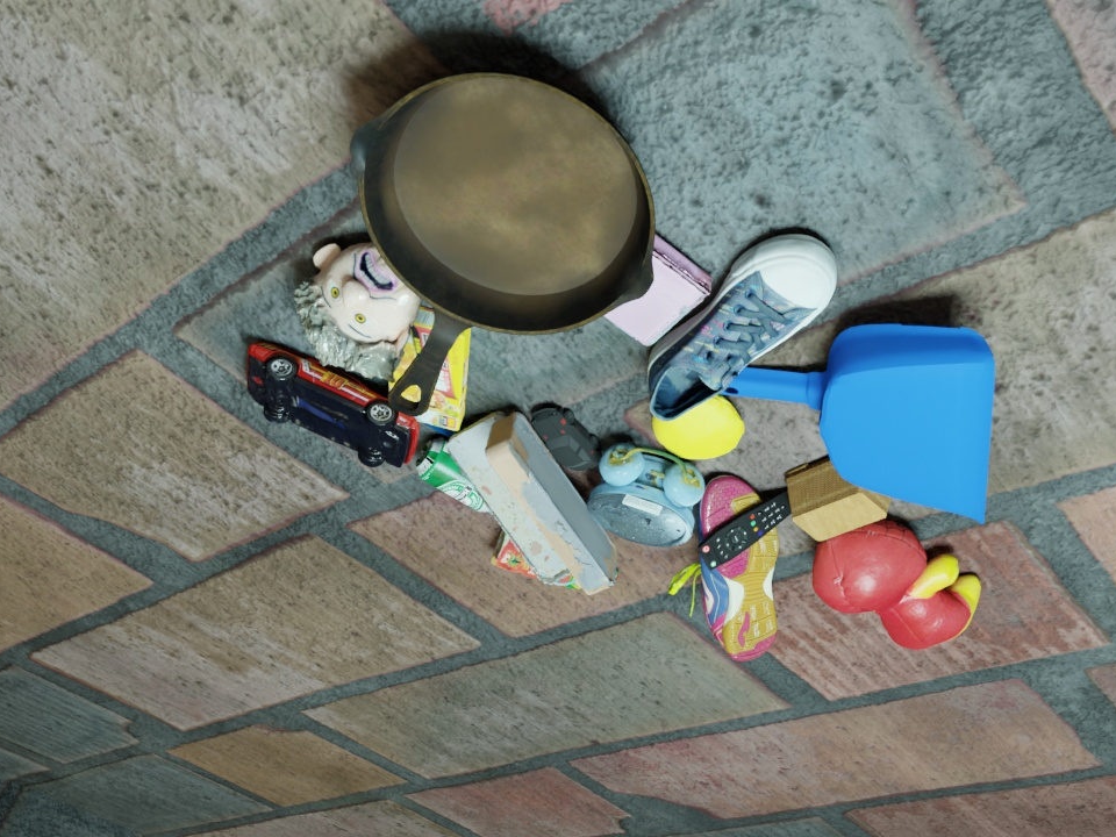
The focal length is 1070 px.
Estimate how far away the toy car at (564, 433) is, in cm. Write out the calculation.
Edge pixels: (535, 406), (595, 468)
Physical size ≈ 9.0 cm
Size in the image = √((595 - 535)² + (468 - 406)²) = 86 px
Depth = focal length × physical size / size in the image = 1070 × 9.0 / 86 = 112.0 cm
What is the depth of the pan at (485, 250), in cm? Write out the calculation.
Edge pixels: (423, 86), (423, 411)
Physical size ≈ 26.6 cm
Size in the image = 411 - 86 = 325 px
Depth = focal length × physical size / size in the image = 1070 × 26.6 / 325 = 87.6 cm
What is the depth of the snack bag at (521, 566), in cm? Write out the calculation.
Edge pixels: (499, 538), (579, 587)
Physical size ≈ 11.5 cm
Size in the image = √((579 - 499)² + (587 - 538)²) = 94 px
Depth = focal length × physical size / size in the image = 1070 × 11.5 / 94 = 130.9 cm
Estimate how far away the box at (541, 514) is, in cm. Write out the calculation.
Edge pixels: (479, 419), (599, 592)
Physical size ≈ 22.4 cm
Size in the image = √((599 - 479)² + (592 - 419)²) = 211 px
Depth = focal length × physical size / size in the image = 1070 × 22.4 / 211 = 113.6 cm
